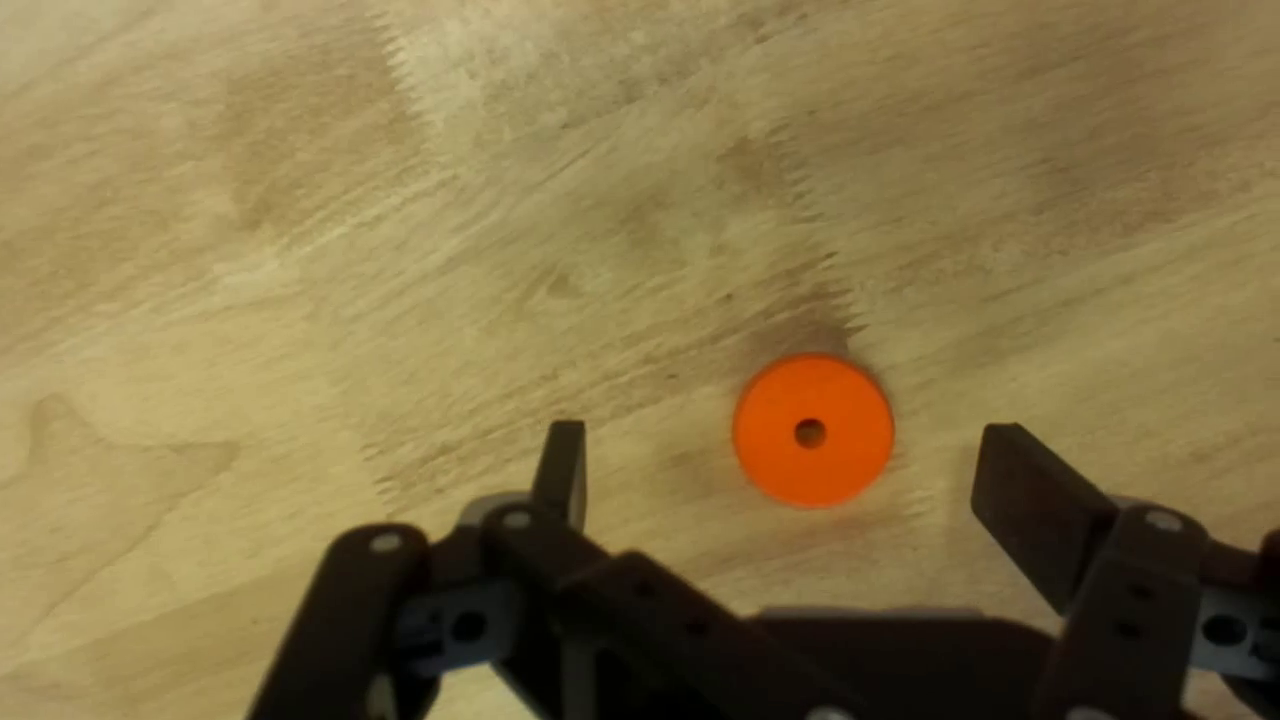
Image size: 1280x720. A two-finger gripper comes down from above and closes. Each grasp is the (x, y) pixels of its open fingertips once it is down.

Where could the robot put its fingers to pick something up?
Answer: [[696, 467], [929, 379]]

